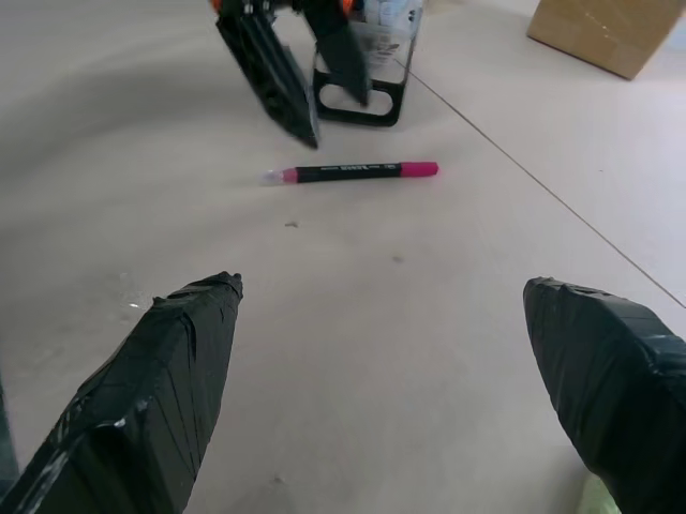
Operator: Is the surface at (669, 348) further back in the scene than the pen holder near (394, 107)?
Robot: No.
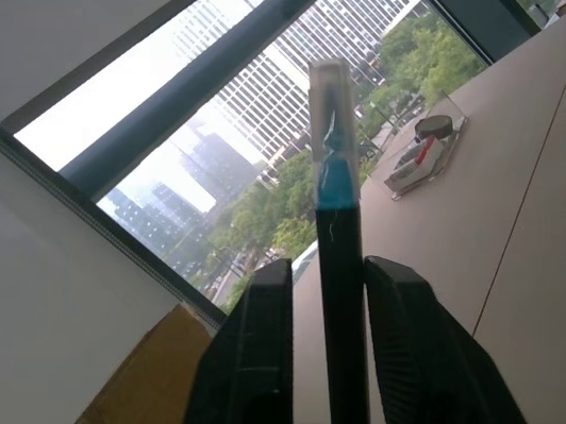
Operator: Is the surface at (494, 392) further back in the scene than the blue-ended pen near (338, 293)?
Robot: No.
